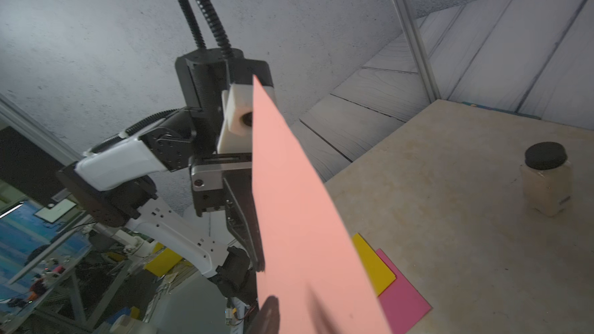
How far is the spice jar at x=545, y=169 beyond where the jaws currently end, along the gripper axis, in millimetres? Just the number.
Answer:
221
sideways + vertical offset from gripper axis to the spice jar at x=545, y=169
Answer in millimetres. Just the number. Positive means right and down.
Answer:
(315, 50)
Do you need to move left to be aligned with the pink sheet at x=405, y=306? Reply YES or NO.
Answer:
NO.
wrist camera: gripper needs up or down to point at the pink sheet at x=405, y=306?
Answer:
down
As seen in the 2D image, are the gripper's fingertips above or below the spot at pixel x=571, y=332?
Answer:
Above.
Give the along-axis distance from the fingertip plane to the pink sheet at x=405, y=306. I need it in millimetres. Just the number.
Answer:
179
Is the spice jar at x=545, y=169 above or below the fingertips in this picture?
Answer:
Above.
